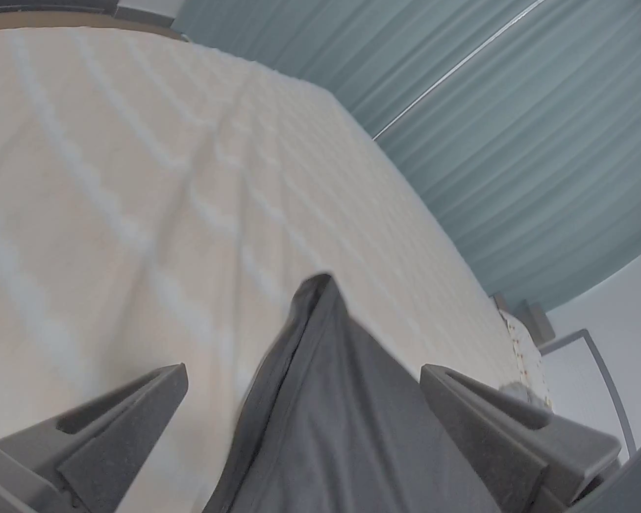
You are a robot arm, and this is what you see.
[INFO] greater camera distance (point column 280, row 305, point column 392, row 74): Point column 392, row 74
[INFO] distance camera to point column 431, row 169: 1.327 meters
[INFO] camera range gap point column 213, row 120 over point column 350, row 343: 0.043 meters
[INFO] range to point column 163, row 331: 0.127 meters
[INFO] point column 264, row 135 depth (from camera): 0.340 meters
